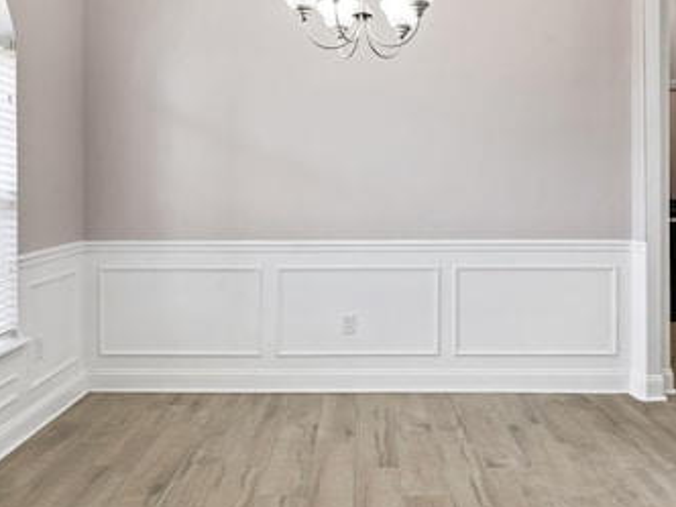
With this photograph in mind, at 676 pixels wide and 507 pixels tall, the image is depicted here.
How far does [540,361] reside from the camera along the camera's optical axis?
13.3 ft

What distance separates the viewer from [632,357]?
399cm

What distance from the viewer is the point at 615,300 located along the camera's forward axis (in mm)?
3988

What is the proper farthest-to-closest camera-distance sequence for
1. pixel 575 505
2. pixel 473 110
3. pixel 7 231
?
pixel 473 110
pixel 7 231
pixel 575 505

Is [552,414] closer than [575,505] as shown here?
No

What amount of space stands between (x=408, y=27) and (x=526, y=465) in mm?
1940

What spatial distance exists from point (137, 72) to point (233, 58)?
571mm

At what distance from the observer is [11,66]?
10.3 feet

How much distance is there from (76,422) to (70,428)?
8cm

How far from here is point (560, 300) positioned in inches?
158

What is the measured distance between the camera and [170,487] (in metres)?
2.87

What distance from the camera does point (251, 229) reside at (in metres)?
4.02

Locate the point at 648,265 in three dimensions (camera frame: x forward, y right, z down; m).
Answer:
(3.83, 1.76, 0.06)

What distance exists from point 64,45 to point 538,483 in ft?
10.6

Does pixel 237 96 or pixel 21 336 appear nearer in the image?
pixel 21 336

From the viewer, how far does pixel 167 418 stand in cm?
366

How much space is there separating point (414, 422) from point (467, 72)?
197 cm

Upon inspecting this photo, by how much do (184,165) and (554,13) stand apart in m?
2.35

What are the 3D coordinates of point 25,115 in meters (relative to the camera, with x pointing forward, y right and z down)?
(3.29, -1.52, -0.68)

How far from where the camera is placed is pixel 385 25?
3798 millimetres

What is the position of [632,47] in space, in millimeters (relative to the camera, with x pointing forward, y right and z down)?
(3816, 1713, -1198)

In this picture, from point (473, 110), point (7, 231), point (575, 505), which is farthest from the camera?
point (473, 110)
